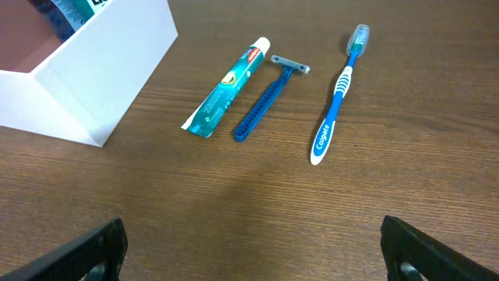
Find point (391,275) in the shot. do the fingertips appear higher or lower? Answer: Higher.
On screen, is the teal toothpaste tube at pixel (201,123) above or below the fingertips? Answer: Above.
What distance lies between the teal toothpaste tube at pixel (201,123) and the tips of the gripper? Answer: 0.167 meters.
